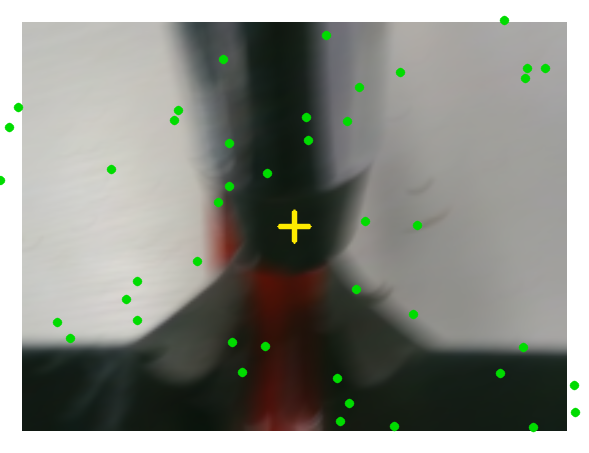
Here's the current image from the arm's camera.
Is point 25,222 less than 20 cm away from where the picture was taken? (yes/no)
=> No
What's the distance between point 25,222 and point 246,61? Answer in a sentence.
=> The distance is about 24.0 cm.
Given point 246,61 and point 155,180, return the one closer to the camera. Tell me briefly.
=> Should be point 246,61.
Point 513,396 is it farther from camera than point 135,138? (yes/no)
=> No
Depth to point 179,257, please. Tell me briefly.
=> Approximately 26.9 cm.
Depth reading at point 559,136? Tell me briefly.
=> About 25.6 cm from the camera.
